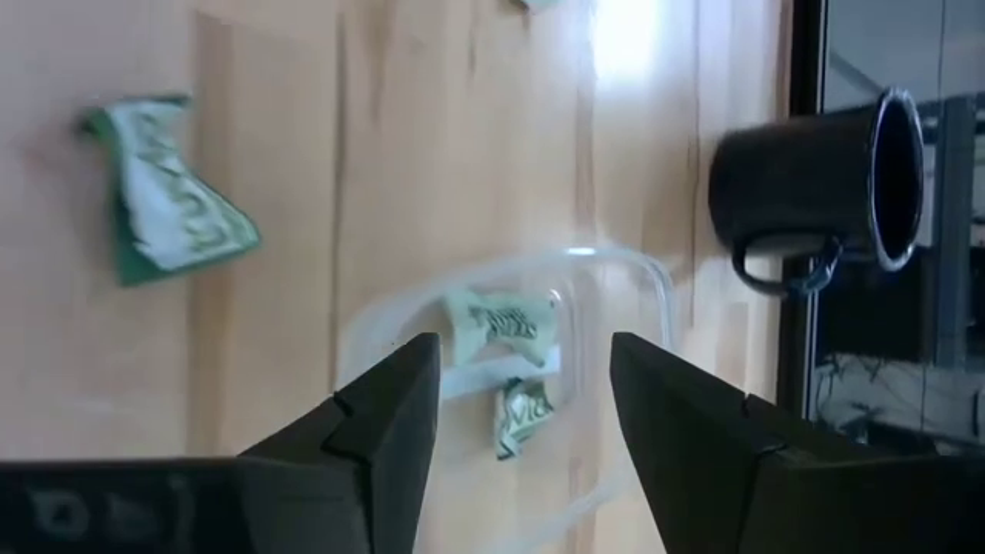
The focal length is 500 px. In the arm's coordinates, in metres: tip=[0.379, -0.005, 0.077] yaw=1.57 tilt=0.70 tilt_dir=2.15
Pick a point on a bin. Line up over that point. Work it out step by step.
Bin: pixel (617, 308)
Going straight down, the gripper lands at: (375, 327)
Error right in the picture ≈ 0.140 m
Error up in the picture ≈ 0.002 m
Picture right, in the arm's axes = (cos(yaw), sin(yaw)) = (cos(1.57), sin(1.57)) = (0.001, 1.000)
Picture up, in the arm's axes = (-sin(yaw), cos(yaw)) = (-1.000, 0.001)
Move = error right * picture right + error up * picture up = 0.140 * (0.001, 1.000) + 0.002 * (-1.000, 0.001) = (-0.002, 0.140) m
Target = tip + move = (0.379, -0.005) + (-0.002, 0.140) = (0.377, 0.135) m
Length of the move = sqrt((-0.002)^2 + 0.140^2) = 0.140 m
Lined up already (within 0.02 m)? 0.140 >= 0.02, so no
